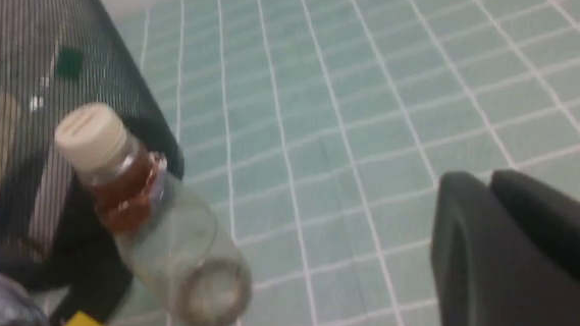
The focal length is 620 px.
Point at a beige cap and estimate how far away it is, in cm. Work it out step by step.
Position in the image: (92, 134)
Endpoints: (67, 160), (116, 114)
Span in the image = sqrt((116 - 67)^2 + (160 - 114)^2) = 67 px
Real span ≈ 3.4 cm
Depth = focal length * real span / span in the image = 620 * 3.4 / 67 = 31.5 cm
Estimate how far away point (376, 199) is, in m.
0.42
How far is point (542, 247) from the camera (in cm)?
8.9
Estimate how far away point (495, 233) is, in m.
0.09
